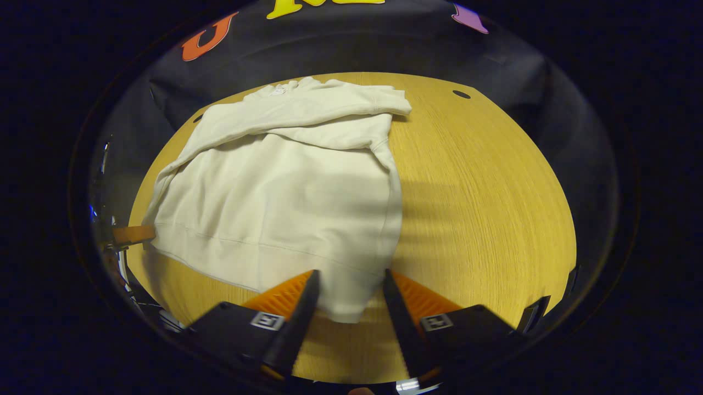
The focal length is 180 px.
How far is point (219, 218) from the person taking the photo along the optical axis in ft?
0.509

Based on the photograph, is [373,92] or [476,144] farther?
[373,92]

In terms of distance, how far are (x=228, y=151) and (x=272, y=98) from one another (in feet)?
0.638

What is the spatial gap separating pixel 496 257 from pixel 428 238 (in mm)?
91

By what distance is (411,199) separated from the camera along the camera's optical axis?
0.174m

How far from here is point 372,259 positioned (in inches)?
5.60

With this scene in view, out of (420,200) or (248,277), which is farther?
(420,200)

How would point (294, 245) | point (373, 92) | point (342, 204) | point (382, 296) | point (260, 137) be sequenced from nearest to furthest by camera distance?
point (382, 296) < point (294, 245) < point (342, 204) < point (260, 137) < point (373, 92)

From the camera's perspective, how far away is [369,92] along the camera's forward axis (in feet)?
0.857

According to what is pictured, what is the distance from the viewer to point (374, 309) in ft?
0.397

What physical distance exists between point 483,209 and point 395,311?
16.0 centimetres

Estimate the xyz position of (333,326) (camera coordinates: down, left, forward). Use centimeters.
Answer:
(12.0, 1.6, 11.3)

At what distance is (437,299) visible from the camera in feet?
0.287

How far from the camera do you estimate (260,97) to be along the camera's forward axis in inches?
13.24

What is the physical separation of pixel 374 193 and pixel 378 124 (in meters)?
0.122

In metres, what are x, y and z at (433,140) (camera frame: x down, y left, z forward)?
(-0.102, -0.118, 0.224)

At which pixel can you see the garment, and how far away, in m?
(285, 192), 0.173 m

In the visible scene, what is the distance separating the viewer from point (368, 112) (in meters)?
0.224
